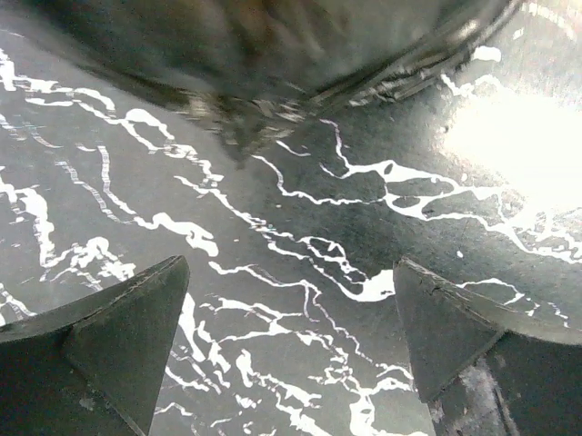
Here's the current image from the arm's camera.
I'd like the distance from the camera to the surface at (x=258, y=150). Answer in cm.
21.4 cm.
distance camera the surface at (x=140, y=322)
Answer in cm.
10.6 cm.
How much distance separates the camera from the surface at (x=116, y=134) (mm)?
249 mm.
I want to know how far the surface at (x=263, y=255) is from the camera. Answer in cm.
21.8 cm.
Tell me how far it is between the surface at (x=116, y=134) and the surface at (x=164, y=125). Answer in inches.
1.6 in.
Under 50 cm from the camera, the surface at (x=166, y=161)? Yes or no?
Yes.
